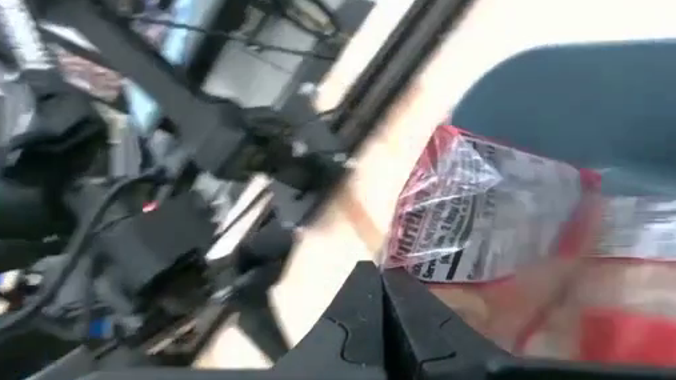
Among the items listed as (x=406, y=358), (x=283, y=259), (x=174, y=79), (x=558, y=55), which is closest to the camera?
(x=406, y=358)

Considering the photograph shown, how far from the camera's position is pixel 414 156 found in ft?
1.484

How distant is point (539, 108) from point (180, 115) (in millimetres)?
338

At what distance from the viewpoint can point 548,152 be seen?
0.964 ft

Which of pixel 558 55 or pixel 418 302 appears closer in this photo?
pixel 418 302

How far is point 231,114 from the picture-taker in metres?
0.461

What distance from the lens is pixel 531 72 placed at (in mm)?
250

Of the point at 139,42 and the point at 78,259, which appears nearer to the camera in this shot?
the point at 78,259

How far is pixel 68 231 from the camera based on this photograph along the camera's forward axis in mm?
266

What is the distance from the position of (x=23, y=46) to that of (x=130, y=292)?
0.229 metres

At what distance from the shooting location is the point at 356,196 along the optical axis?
1.639 ft

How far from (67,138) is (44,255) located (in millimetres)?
81

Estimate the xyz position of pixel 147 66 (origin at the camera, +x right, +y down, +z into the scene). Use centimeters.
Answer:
(-19.4, -12.6, 43.8)

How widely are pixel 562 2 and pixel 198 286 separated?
1.251 feet

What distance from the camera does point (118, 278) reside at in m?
0.241

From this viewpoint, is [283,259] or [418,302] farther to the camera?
[283,259]

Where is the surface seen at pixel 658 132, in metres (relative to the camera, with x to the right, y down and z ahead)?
(0.179, -0.032, 0.246)

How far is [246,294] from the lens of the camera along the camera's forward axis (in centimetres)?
28.3

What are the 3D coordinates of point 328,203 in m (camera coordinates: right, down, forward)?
(-0.012, 0.017, 0.536)

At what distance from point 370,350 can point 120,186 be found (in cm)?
30.2

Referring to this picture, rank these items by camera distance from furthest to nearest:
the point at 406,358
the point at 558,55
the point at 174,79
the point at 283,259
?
the point at 174,79
the point at 283,259
the point at 558,55
the point at 406,358

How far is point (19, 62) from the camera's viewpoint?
31.2 cm

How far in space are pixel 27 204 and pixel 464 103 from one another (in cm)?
26.7
